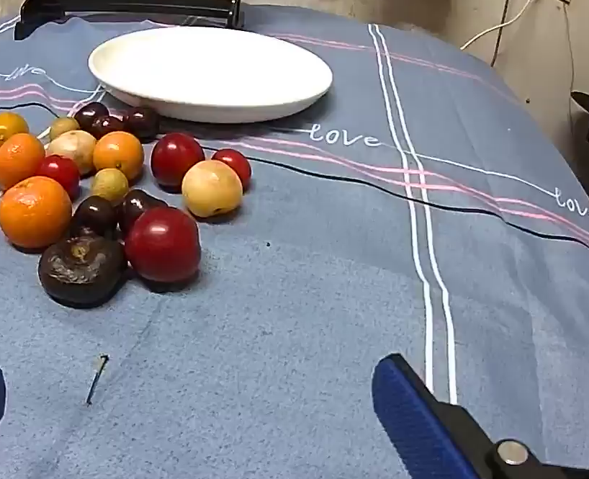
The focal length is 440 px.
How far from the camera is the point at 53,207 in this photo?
224 mm

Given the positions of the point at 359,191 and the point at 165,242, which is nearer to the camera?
the point at 165,242

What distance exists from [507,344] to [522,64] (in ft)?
4.092

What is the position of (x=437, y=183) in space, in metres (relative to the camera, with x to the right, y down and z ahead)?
(0.122, -0.046, 0.357)

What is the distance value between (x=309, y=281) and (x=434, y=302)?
7.8 cm

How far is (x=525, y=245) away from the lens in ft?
1.043

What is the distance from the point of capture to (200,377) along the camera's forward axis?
195mm

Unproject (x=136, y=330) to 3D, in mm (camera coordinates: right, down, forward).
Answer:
(-77, 46, 207)

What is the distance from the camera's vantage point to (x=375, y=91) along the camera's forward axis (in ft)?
1.619

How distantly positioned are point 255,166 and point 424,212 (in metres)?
0.135

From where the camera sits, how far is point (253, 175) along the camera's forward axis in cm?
33.0

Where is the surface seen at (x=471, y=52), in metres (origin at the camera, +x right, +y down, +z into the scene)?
(0.549, -0.532, 1.151)

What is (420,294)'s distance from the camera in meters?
0.260

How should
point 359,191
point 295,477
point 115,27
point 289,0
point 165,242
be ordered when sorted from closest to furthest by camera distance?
1. point 295,477
2. point 165,242
3. point 359,191
4. point 115,27
5. point 289,0

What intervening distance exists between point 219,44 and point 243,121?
0.211m

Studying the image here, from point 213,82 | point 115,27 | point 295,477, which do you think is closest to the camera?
point 295,477

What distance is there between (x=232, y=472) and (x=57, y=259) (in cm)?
14.0

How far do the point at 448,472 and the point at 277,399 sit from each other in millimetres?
129

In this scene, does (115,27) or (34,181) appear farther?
(115,27)

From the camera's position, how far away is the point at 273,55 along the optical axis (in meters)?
0.507

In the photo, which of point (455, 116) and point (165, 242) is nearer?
point (165, 242)

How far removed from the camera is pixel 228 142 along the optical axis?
36.4 cm

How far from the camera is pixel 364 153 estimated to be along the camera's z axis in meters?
0.375
